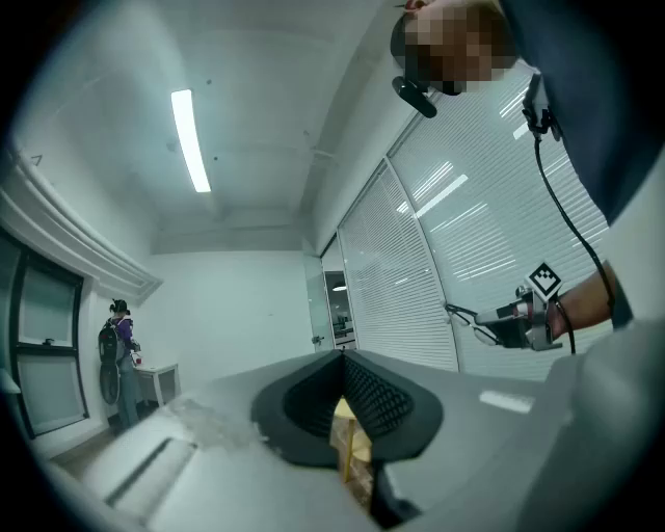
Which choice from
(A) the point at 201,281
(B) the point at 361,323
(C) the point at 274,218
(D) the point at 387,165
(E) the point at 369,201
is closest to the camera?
(D) the point at 387,165

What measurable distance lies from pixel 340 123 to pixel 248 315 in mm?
2972

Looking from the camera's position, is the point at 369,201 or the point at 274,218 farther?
the point at 274,218

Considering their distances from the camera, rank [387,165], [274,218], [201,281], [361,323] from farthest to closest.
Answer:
[274,218], [201,281], [361,323], [387,165]

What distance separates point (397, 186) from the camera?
1079 millimetres

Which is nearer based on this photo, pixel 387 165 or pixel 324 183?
pixel 387 165

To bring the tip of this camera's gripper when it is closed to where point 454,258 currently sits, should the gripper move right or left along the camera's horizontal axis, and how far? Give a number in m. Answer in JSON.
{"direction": "right", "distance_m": 0.652}

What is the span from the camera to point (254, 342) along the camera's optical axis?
2046mm

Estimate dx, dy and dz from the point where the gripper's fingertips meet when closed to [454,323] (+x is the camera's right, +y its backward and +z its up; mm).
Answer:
(680, -640, -269)

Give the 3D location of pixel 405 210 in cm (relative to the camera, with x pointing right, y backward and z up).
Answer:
(50.7, -103.5, 41.5)

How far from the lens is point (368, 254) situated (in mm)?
1491

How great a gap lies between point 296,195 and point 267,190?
53.8cm

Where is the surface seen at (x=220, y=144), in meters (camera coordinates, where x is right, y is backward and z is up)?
(-1.500, -1.465, 1.617)

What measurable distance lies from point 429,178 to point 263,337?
2.66 metres

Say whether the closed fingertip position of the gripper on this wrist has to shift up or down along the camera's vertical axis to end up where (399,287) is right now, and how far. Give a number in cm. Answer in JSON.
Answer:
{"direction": "down", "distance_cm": 9.5}

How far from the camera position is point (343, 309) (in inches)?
146.10

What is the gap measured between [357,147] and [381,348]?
2.04 meters

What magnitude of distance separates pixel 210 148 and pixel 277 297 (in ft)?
7.89

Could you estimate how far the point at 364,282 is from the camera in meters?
1.57

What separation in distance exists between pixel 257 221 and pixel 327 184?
1.53 meters

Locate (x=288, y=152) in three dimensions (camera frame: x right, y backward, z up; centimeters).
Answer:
(-66.8, -188.9, 165.3)

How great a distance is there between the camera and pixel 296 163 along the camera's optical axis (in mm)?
2104

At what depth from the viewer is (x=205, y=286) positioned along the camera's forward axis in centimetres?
204.4

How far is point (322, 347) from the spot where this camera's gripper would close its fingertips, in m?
1.85

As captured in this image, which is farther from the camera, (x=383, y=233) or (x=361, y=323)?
(x=361, y=323)

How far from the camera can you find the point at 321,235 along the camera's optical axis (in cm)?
254.1

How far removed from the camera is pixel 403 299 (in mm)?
1104
